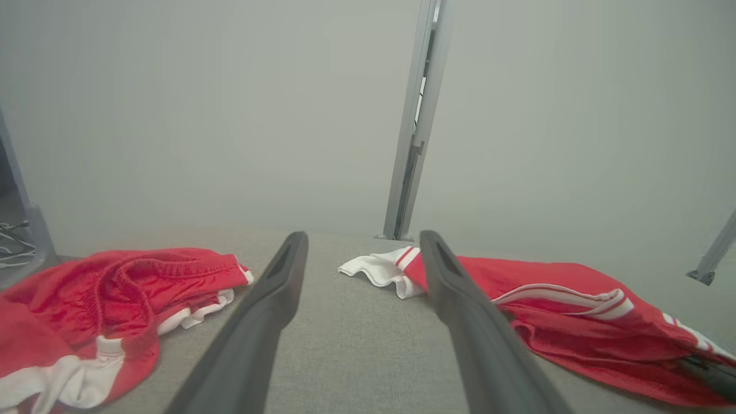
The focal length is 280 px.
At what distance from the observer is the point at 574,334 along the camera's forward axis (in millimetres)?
264

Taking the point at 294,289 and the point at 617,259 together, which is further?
the point at 617,259

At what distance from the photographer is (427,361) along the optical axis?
25.3 centimetres

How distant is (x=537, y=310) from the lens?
28.6 cm

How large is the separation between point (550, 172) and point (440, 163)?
0.29m

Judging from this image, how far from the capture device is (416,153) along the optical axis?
708mm

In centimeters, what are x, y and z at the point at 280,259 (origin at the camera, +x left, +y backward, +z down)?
(2.8, -8.9, 1.3)

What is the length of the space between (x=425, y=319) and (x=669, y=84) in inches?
33.72

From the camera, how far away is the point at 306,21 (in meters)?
0.57

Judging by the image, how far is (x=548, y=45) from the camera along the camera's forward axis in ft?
2.00

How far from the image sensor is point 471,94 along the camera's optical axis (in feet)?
2.14

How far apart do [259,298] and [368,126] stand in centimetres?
64.1

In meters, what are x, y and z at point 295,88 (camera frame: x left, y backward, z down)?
(0.164, -0.626, -0.292)

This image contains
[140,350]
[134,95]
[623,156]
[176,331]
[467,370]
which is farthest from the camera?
[623,156]

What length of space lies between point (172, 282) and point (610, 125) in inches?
36.66

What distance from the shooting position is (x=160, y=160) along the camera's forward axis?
0.67 m

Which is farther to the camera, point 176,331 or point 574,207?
point 574,207
